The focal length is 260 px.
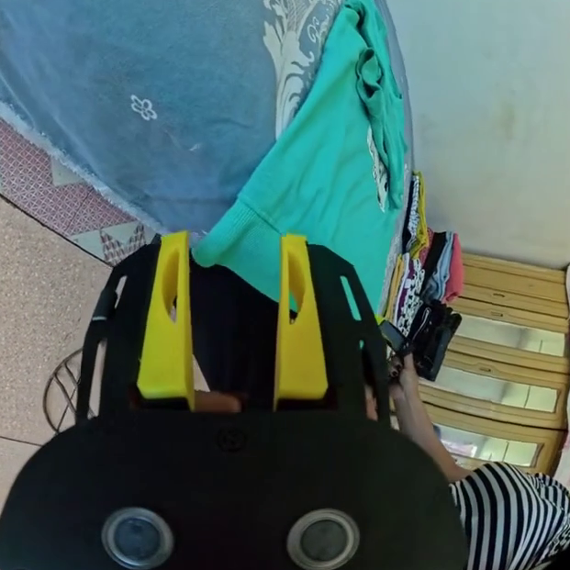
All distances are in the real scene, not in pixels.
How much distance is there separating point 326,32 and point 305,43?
94 mm

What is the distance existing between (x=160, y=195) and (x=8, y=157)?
0.52 metres

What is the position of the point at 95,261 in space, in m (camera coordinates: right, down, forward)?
(-0.577, -0.056, 0.648)

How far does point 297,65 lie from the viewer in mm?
211

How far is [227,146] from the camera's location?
19.3 centimetres

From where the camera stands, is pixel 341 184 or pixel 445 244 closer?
pixel 341 184

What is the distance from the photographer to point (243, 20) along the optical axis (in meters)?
0.14

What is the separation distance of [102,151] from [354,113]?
403mm

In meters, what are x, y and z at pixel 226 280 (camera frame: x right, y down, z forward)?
(-0.125, -0.009, 0.541)

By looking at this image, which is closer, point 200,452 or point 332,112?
point 200,452

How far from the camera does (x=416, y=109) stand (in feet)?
3.73

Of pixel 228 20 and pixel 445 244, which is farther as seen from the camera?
pixel 445 244

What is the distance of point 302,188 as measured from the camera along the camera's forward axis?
0.884ft

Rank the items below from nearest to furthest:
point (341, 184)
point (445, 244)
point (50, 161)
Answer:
point (341, 184), point (50, 161), point (445, 244)

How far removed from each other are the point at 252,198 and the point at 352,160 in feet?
0.85

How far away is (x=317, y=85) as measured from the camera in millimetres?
232

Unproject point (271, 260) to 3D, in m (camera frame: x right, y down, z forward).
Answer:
(-0.015, -0.028, 0.290)

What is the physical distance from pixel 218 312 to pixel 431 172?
1.74 m

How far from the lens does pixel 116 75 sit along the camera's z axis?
0.393 ft

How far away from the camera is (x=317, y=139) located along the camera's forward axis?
0.862 ft

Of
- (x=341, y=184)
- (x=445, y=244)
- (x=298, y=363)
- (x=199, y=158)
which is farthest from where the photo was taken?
(x=445, y=244)

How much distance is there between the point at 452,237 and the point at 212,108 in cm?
210.1

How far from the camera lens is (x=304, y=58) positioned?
0.712 feet
